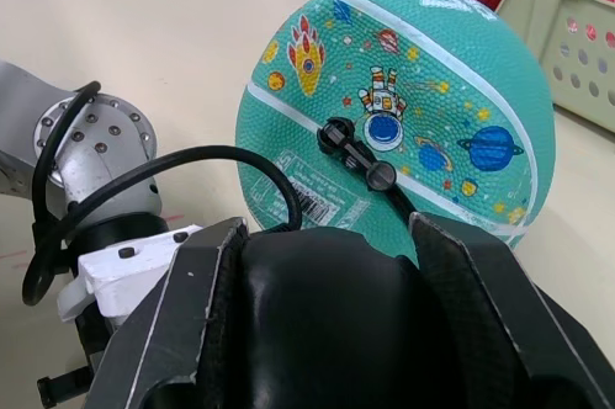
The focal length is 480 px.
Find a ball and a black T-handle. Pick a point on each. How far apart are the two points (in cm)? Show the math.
Ball: at (406, 94), depth ≈ 21.8 cm
Black T-handle: at (332, 366), depth ≈ 6.9 cm
Difference in the image plane ≈ 8.7 cm
Depth difference = 21.8 − 6.9 = 14.9 cm
Distance = √(difference in the image plane² + depth difference²) = √(8.7² + 14.9²) = 17.3 cm
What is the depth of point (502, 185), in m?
0.21
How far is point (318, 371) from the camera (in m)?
0.07
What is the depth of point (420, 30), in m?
0.21
